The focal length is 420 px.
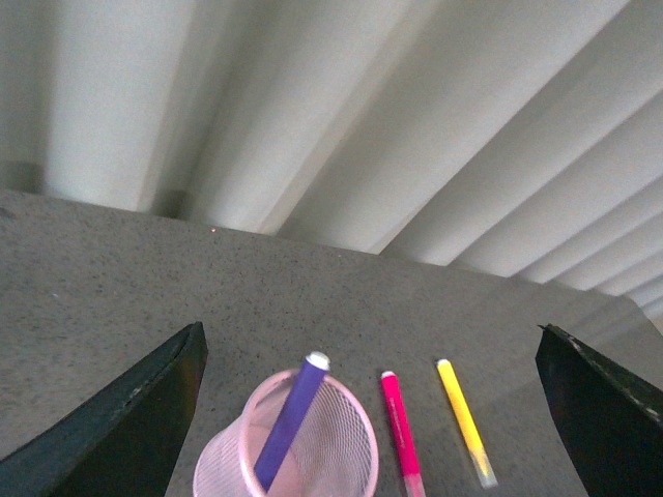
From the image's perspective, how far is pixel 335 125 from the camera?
14.89 inches

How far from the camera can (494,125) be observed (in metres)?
0.408

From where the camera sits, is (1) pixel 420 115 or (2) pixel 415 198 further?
(2) pixel 415 198

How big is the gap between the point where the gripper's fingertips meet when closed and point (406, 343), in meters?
0.408

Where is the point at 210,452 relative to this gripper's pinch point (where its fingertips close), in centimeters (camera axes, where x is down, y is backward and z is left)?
(11.1, -17.3, 8.9)

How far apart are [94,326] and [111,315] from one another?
16 millimetres

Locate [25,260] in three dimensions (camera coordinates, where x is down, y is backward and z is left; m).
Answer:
(0.005, -0.317, 0.236)

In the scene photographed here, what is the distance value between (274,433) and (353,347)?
0.681 feet

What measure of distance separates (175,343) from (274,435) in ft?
0.583

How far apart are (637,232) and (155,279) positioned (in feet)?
2.581

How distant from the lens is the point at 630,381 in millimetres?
78

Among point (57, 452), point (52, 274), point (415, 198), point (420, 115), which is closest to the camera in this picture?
point (57, 452)

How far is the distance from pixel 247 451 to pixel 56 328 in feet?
0.605

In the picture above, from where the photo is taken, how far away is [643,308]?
3.335 ft

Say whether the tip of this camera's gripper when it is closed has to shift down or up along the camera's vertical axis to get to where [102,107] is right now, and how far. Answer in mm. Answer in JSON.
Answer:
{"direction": "up", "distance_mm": 133}

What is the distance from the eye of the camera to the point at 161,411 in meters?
0.078

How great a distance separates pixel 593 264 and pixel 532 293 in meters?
0.141

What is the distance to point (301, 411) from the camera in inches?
9.69

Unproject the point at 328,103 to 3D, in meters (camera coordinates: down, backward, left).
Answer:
(-0.128, -0.350, 0.002)

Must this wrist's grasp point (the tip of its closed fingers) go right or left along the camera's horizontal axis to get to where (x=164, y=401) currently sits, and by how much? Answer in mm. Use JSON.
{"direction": "left", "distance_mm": 41}

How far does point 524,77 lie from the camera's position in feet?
1.222

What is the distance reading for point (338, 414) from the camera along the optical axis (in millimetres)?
272

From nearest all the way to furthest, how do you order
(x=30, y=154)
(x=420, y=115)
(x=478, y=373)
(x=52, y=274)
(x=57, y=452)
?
(x=57, y=452)
(x=52, y=274)
(x=30, y=154)
(x=420, y=115)
(x=478, y=373)

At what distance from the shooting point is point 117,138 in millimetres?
330

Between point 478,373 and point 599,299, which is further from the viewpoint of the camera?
point 599,299

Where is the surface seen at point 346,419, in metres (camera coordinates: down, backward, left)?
(0.108, -0.268, -0.010)
